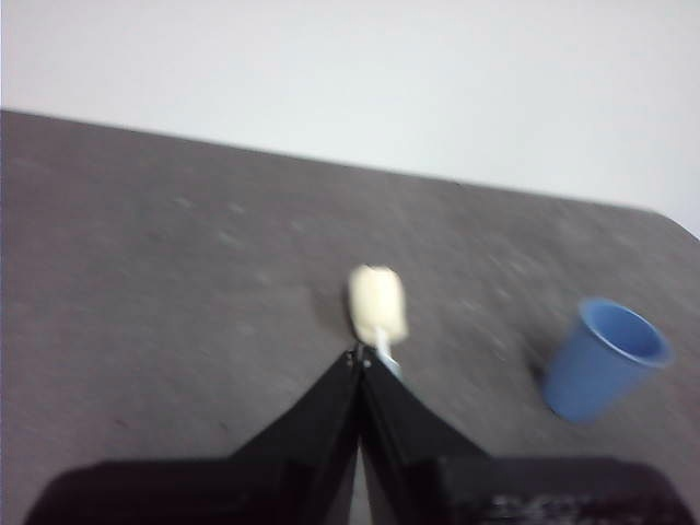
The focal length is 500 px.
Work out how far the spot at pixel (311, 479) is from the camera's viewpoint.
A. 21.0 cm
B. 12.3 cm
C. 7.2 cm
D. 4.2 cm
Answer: C
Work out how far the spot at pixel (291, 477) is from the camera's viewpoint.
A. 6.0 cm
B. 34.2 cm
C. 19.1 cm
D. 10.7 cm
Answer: A
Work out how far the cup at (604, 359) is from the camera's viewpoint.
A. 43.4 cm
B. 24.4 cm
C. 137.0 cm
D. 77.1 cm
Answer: A
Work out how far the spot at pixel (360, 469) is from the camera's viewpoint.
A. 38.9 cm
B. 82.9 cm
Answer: A
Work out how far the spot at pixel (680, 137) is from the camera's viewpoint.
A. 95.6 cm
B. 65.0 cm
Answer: A
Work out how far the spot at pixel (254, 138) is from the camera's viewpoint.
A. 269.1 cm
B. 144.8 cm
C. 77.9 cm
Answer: C
